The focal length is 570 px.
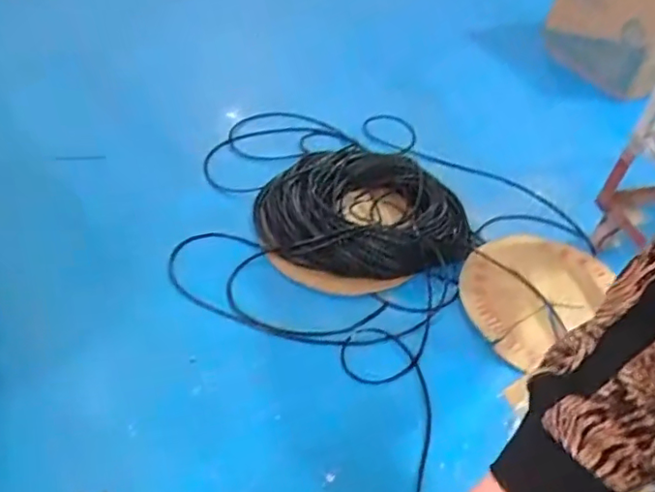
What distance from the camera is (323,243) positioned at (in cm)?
142.9

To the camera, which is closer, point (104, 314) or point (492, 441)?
point (492, 441)

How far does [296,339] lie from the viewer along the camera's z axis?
4.446 feet

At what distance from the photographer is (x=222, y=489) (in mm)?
1113

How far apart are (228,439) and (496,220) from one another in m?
0.985

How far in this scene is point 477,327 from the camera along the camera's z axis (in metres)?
1.406

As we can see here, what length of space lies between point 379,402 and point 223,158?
86.6 centimetres

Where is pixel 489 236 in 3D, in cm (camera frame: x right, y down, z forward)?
(45.5, -2.6, 160.7)

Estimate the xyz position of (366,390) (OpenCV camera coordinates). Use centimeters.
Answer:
(8.6, 32.2, 127.4)

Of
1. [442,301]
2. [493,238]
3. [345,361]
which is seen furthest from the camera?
[493,238]

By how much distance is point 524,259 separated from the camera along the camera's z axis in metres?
1.566

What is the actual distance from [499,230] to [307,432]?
2.656 feet

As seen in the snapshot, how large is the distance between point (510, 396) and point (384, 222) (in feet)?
1.866

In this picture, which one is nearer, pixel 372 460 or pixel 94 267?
pixel 372 460

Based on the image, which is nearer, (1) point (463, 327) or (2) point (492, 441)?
(2) point (492, 441)

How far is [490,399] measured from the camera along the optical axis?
1.265 meters

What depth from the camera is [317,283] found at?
1425mm

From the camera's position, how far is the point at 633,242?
155.4 centimetres

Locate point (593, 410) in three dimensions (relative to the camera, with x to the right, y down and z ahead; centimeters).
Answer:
(17.3, 10.6, 37.0)

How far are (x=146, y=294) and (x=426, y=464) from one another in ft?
2.719

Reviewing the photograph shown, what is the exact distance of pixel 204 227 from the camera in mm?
1513

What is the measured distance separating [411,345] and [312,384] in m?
0.260

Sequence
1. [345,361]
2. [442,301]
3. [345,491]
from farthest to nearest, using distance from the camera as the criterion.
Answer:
[442,301] → [345,361] → [345,491]
